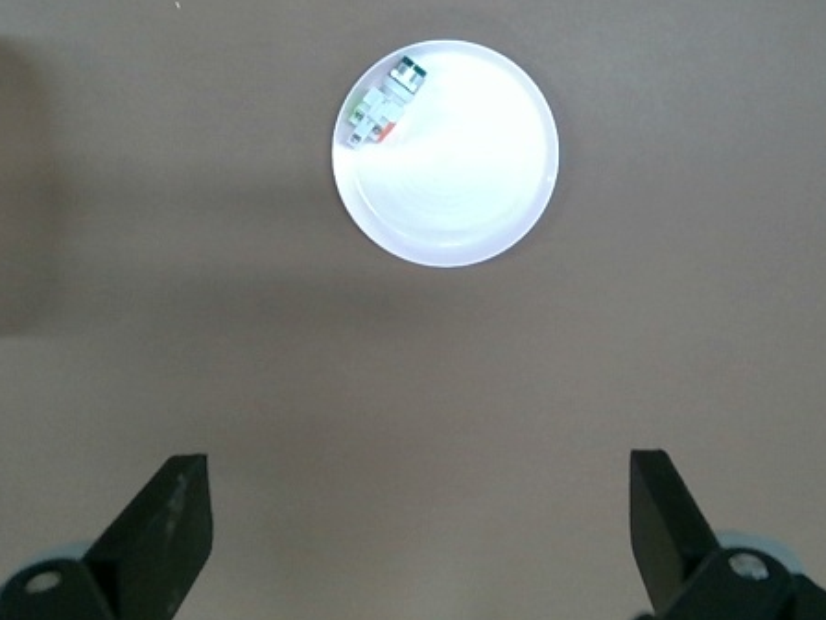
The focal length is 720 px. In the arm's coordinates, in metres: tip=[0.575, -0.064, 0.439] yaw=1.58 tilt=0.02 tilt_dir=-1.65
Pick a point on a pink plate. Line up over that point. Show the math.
Pink plate: at (472, 185)
Where the gripper would land: (460, 217)
Error right in the image ~ 0.010 m
Error up in the image ~ 0.027 m
Image right, in the arm's axes = (cos(yaw), sin(yaw)) = (cos(1.58), sin(1.58)) = (-0.009, 1.000)
Image up, in the arm's axes = (-sin(yaw), cos(yaw)) = (-1.000, -0.009)
Move = error right * image right + error up * image up = 0.010 * (-0.009, 1.000) + 0.027 * (-1.000, -0.009) = (-0.027, 0.010) m
New position = tip + move = (0.575, -0.064) + (-0.027, 0.010) = (0.548, -0.054) m
Length of the move = sqrt((-0.027)**2 + 0.010**2) = 0.029 m
Lined up to begin with (within 0.02 m)? 0.029 >= 0.02, so no
